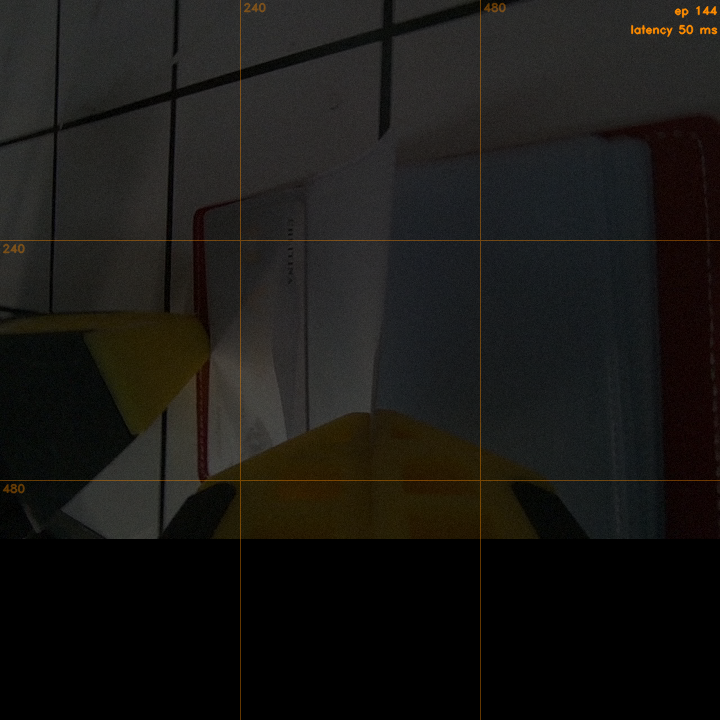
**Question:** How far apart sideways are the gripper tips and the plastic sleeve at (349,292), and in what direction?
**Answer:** Left by 0.2 inches

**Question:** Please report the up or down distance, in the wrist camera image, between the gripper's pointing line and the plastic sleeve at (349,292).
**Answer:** Up by 0.4 inches

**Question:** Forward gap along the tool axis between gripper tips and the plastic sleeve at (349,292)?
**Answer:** About 1.8 inches

